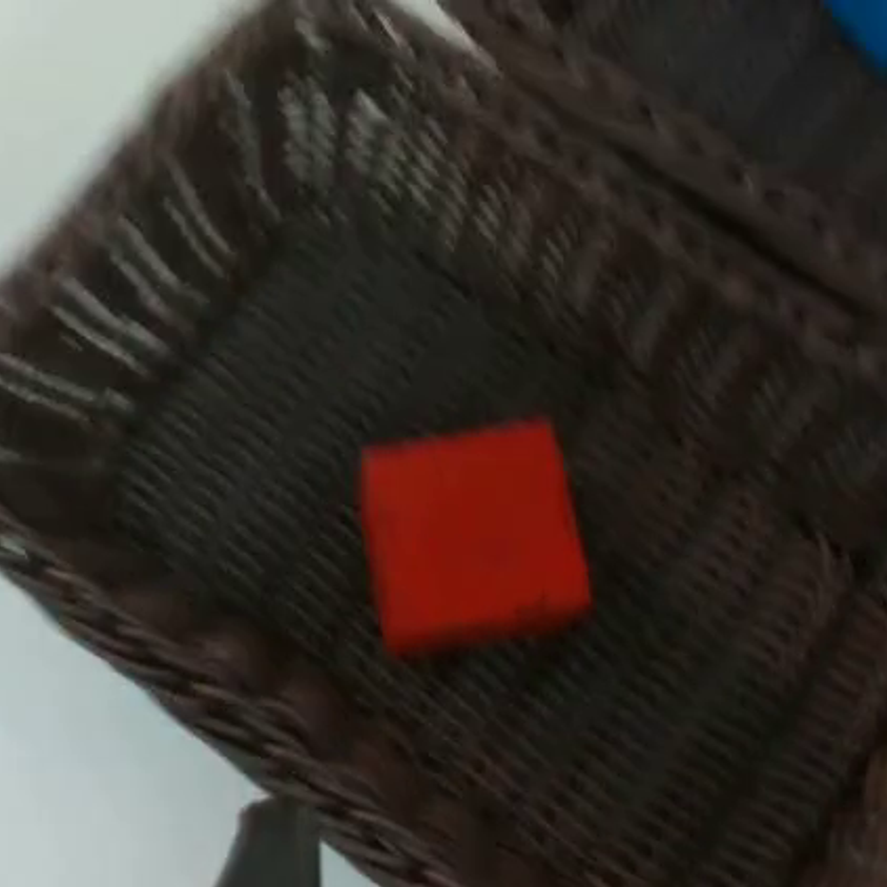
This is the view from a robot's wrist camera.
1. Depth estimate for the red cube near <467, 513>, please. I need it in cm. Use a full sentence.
The range from the camera to the red cube near <467, 513> is 32.9 cm.
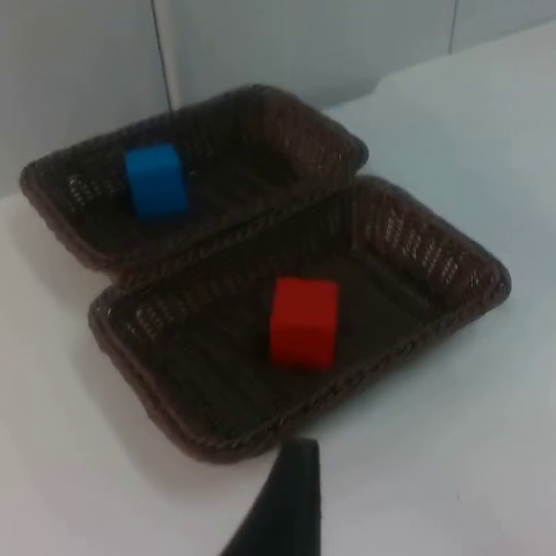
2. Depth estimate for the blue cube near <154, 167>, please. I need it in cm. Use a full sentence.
The range from the camera to the blue cube near <154, 167> is 66.0 cm.
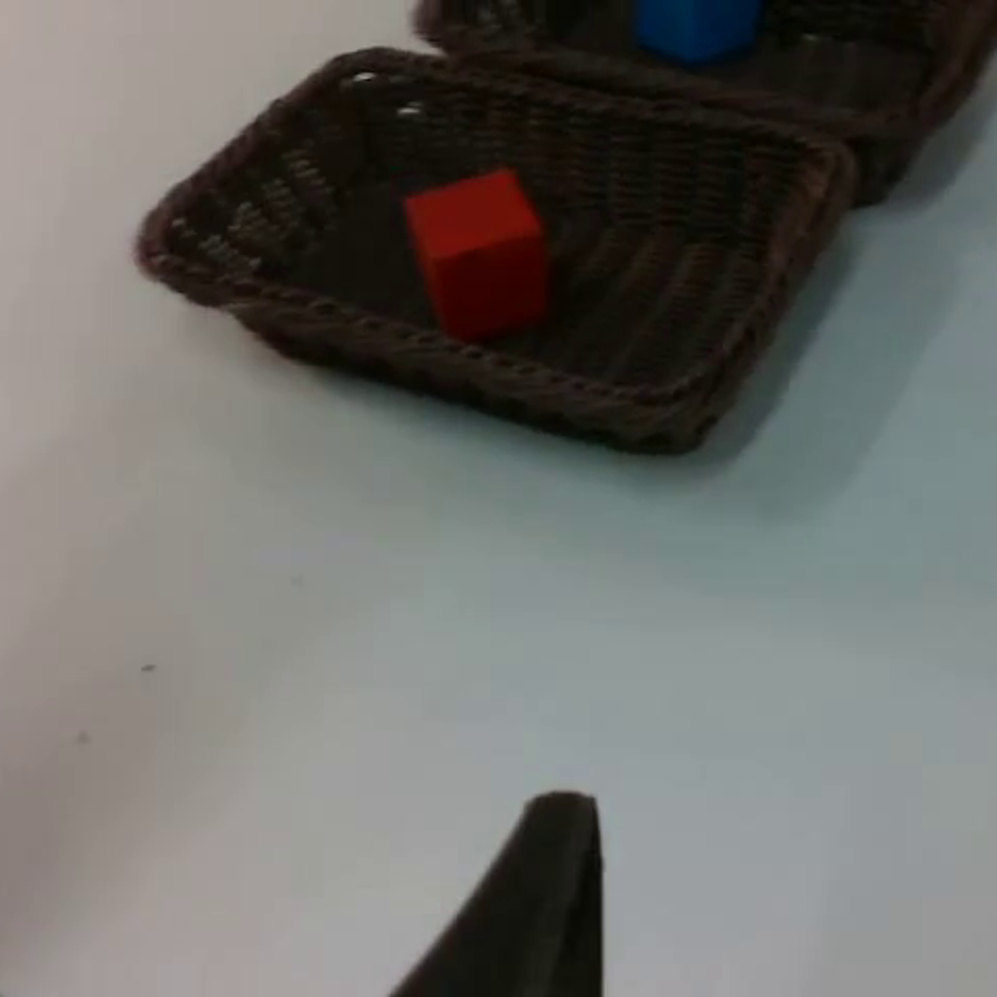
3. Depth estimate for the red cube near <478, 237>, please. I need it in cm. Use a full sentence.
The range from the camera to the red cube near <478, 237> is 55.0 cm.
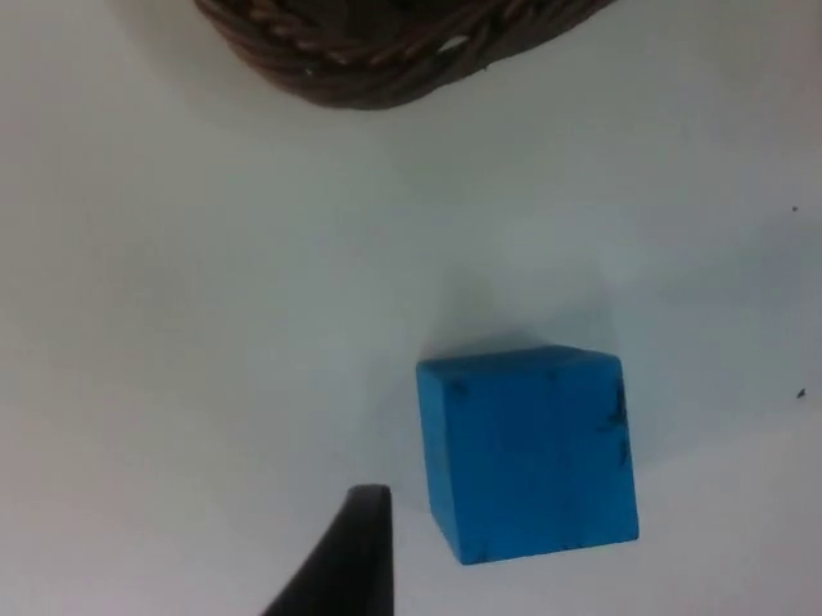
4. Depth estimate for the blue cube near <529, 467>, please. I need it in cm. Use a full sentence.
The range from the camera to the blue cube near <529, 467> is 20.7 cm.
